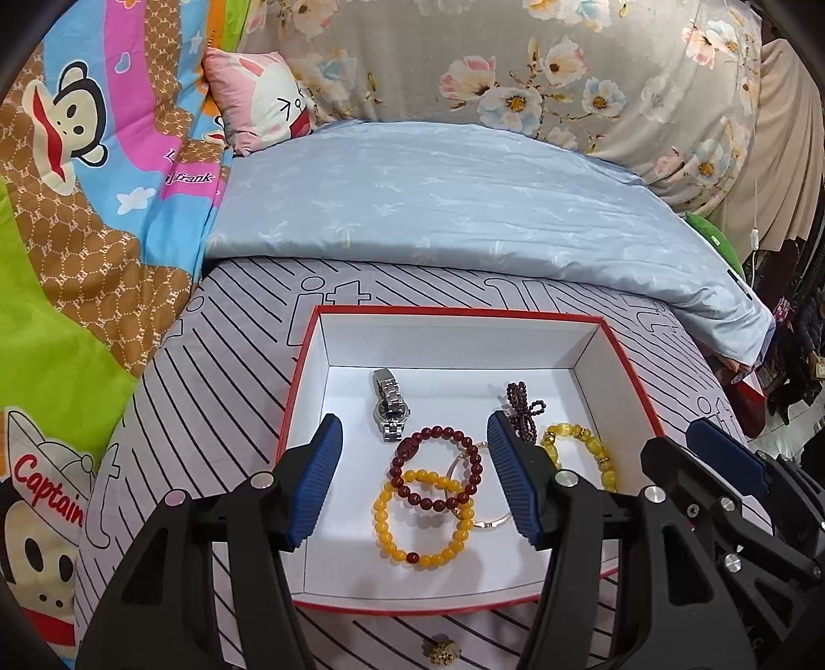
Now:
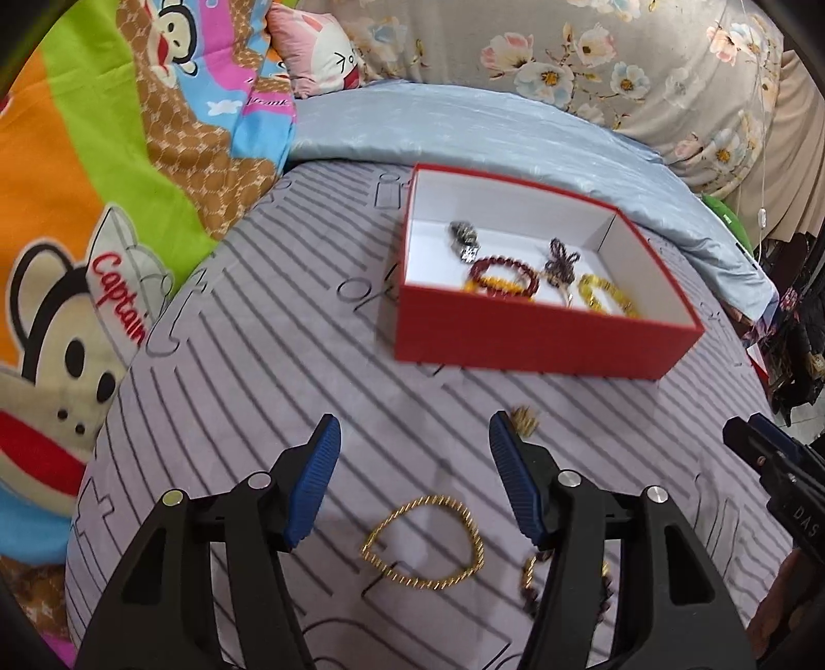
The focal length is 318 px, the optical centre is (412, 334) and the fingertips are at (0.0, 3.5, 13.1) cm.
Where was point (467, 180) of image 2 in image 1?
[390, 318]
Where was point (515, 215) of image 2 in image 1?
[460, 350]
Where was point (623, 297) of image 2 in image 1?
[598, 445]
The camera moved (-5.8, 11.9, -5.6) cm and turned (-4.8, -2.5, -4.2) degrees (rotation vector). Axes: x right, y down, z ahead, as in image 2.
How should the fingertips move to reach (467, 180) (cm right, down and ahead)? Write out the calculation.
Match in image 1: (390, 318)
Lens distortion: too large to triangulate
Depth by eye: about 27.7 cm
Right of the camera: about 5.3 cm
Down from the camera: about -14.9 cm
From the fingertips = (right, down, depth) - fingertips = (5.3, -14.9, 27.7) - (0.0, 3.5, 13.1) = (5.3, -18.4, 14.6) cm
Is that point where the fingertips would close? no
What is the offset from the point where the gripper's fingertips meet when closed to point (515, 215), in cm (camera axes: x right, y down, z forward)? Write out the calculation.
Match in image 1: (460, 350)
Lens distortion: too large to triangulate
Depth by eye: about 30.1 cm
Right of the camera: about 10.7 cm
Down from the camera: about -12.4 cm
From the fingertips = (right, down, depth) - fingertips = (10.7, -12.4, 30.1) - (0.0, 3.5, 13.1) = (10.7, -15.9, 17.0) cm
Is that point where the fingertips would close? no
